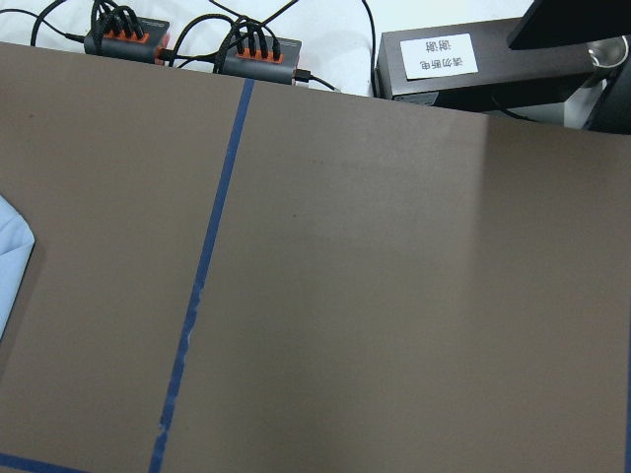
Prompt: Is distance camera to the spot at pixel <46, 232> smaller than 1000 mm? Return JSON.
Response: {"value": true}

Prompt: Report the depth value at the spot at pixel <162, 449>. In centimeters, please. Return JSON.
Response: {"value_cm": 39.9}

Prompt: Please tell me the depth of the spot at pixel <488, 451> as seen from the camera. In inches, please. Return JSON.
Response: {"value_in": 15.4}

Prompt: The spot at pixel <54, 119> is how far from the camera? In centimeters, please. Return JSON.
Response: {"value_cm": 47.0}

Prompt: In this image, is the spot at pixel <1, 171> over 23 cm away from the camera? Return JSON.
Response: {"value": true}

